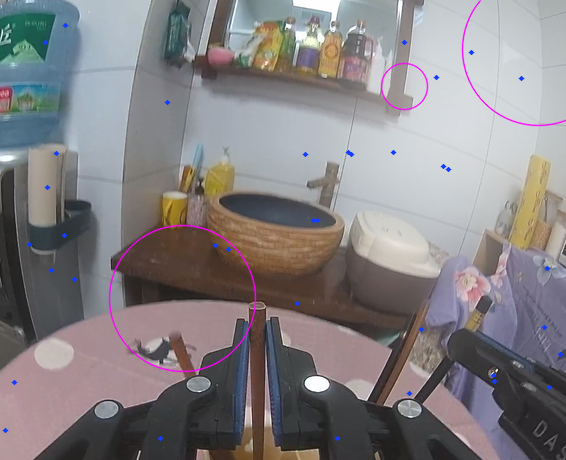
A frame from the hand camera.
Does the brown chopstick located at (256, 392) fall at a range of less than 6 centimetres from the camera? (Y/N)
N

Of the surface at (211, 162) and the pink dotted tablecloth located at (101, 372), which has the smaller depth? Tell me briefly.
Closer: the pink dotted tablecloth located at (101, 372)

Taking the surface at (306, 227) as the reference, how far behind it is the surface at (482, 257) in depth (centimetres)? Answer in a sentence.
That's about 14.7 centimetres.

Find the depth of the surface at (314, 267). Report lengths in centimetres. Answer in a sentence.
Its depth is about 76.2 centimetres.

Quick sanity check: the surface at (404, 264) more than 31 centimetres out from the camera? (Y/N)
Y

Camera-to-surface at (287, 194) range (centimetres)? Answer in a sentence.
That's 108.9 centimetres.

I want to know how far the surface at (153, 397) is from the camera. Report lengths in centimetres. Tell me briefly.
Looks like 33.0 centimetres.

